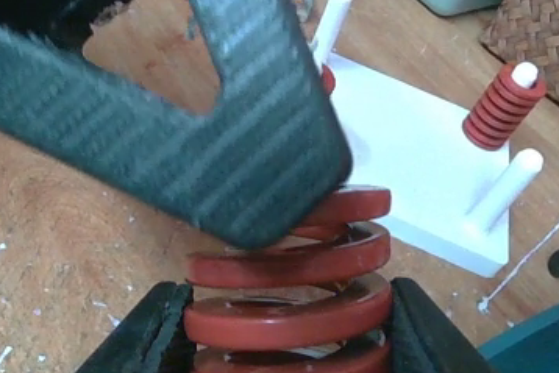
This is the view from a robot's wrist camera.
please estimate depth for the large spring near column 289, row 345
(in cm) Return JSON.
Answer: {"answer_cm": 7.5}
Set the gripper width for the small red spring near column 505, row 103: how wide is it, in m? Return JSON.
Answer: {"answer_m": 0.029}
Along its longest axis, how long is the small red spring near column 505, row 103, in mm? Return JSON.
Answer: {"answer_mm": 62}
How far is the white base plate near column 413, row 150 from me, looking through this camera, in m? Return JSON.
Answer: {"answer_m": 0.370}
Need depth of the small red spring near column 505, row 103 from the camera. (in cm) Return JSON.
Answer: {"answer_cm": 36.7}
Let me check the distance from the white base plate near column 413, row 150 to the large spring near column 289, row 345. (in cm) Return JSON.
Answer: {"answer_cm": 30.6}
